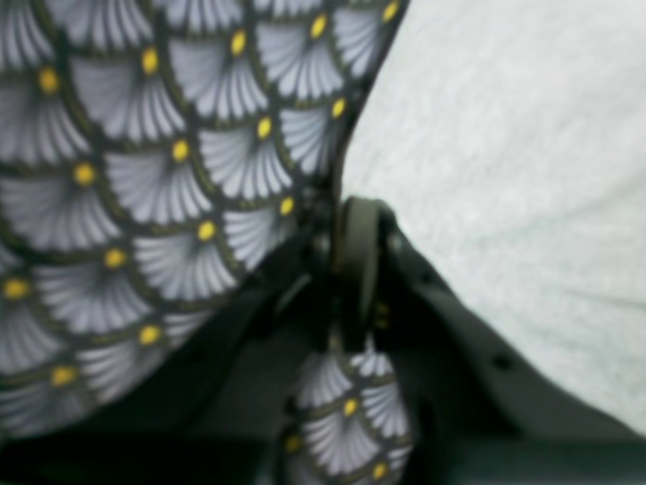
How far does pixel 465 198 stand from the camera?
0.444 feet

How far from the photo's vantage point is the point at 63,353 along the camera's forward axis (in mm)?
118

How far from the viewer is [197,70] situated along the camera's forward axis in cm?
12.0

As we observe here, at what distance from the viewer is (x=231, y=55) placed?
0.12 metres

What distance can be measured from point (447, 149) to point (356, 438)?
0.377 ft

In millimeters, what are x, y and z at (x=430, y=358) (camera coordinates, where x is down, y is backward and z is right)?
(25, -76, 23)

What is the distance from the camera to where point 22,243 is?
114 mm

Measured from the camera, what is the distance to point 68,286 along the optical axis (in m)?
0.12

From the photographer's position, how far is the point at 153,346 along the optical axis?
0.406ft

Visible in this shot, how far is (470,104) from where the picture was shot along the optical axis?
13.6 cm

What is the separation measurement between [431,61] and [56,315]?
0.502 ft

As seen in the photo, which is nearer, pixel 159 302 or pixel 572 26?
pixel 159 302

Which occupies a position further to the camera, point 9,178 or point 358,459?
point 358,459

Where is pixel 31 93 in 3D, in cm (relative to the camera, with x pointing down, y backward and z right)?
(-4.3, -11.1, -8.5)

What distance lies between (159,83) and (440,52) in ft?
0.33

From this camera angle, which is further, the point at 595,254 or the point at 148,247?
the point at 595,254

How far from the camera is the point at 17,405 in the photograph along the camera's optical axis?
0.380 feet

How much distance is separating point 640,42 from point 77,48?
0.22 m

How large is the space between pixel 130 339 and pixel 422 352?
9.5 centimetres

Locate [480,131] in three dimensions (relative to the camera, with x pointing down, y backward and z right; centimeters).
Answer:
(-4.2, -13.6, 6.0)

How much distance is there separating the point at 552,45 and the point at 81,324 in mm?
206
